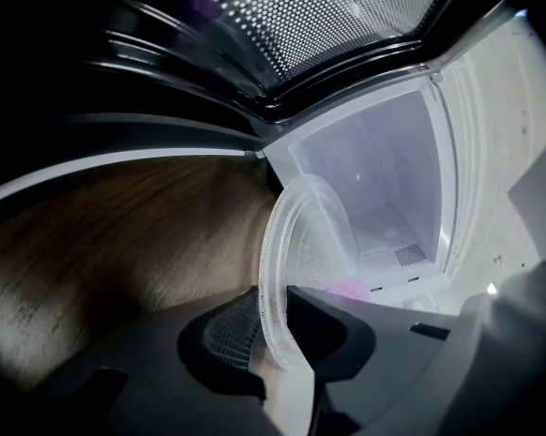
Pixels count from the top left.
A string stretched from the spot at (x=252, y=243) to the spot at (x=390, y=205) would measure 436 millimetres.
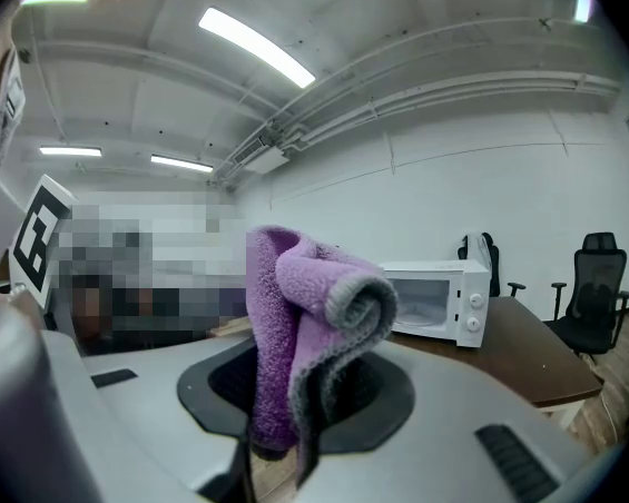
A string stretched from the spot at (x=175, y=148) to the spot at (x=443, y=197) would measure 4876 millimetres.
